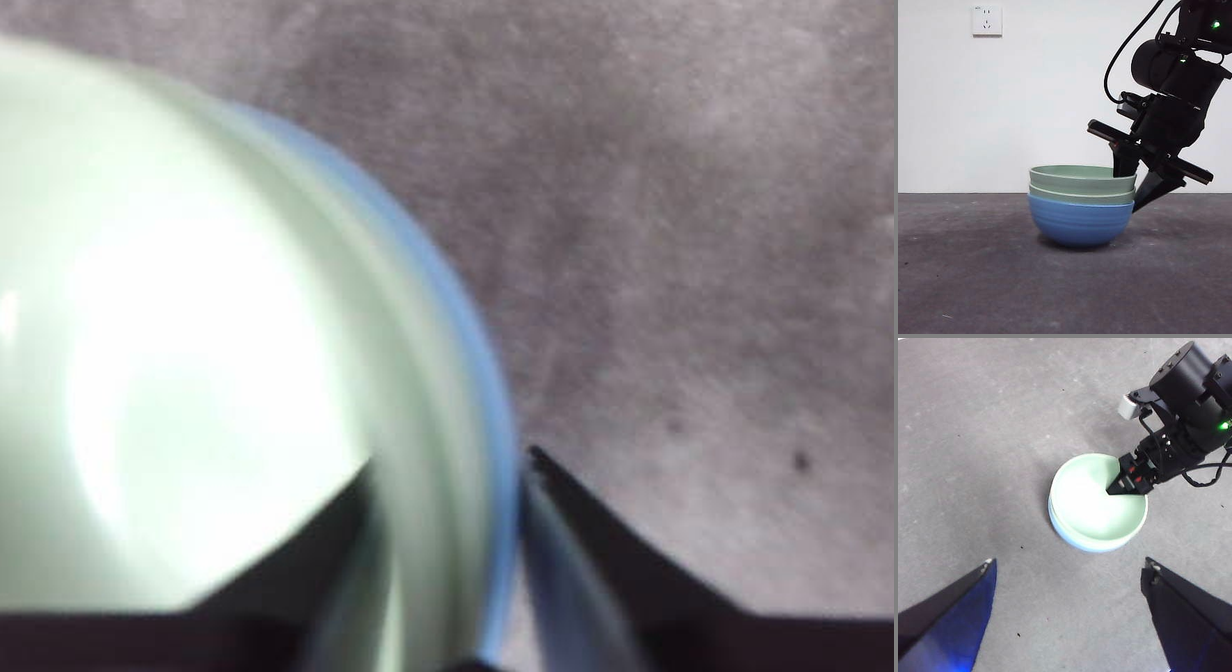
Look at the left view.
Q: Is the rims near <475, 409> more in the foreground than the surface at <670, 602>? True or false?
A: False
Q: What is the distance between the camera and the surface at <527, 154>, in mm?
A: 166 millimetres
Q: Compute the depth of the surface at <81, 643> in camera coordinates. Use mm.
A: 56 millimetres
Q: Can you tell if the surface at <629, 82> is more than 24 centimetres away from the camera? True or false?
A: False
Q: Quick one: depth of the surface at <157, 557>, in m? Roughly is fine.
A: 0.17 metres
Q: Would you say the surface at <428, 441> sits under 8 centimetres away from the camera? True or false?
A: False
